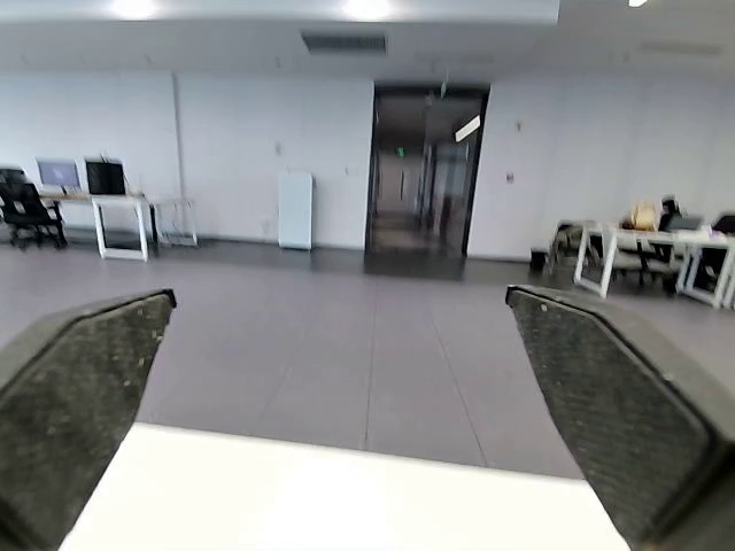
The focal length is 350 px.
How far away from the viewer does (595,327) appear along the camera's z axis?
0.220 ft

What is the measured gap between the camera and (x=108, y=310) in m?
0.08

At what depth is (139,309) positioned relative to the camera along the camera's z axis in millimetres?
85

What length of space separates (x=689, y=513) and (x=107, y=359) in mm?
106

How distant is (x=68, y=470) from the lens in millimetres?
62

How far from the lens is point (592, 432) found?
6.9 cm

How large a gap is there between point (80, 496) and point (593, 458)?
0.327 feet

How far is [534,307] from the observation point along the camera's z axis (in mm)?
87

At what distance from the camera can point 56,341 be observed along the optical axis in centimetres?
6.2

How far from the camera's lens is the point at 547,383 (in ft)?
0.27

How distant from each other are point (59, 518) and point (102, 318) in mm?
37

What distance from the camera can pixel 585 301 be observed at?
73mm

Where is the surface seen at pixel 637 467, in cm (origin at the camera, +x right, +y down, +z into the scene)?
(4.5, 3.0, 5.7)

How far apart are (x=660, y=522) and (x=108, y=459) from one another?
0.10m

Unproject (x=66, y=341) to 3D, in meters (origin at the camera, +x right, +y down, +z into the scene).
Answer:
(-0.054, 0.010, 0.064)

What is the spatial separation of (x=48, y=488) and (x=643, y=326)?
0.11 meters

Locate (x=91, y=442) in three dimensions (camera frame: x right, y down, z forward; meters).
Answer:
(-0.054, 0.031, 0.069)
